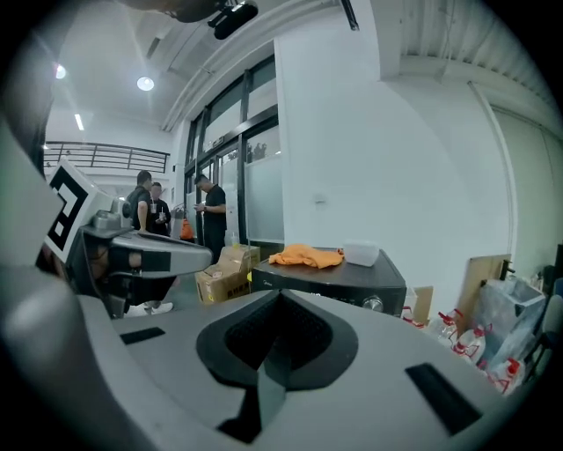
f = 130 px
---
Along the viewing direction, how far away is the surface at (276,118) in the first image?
1.64 meters
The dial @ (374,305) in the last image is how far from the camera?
0.30 meters
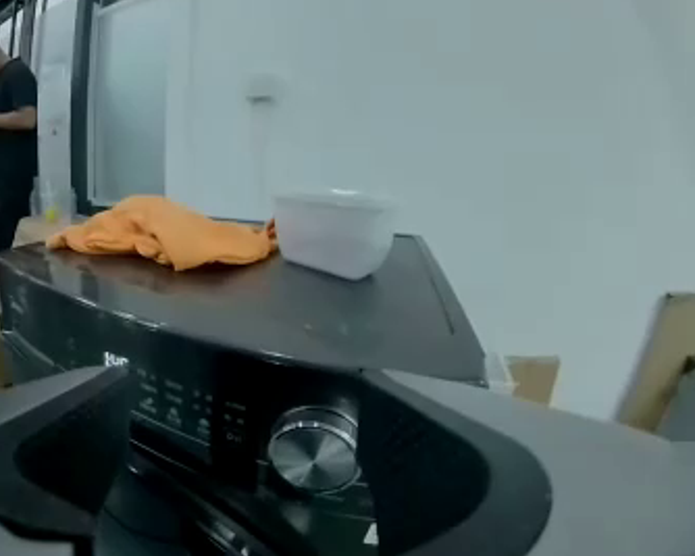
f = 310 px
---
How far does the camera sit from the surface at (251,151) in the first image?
1.99 meters
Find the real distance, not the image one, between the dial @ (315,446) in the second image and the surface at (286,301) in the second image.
0.14 meters
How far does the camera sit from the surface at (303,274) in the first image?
0.48 meters
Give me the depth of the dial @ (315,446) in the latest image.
0.21 meters
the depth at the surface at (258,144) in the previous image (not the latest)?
1.90 meters
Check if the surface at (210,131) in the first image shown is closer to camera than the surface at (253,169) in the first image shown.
no
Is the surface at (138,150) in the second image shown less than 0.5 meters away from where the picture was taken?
no
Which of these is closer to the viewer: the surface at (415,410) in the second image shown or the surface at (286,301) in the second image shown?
the surface at (415,410) in the second image shown
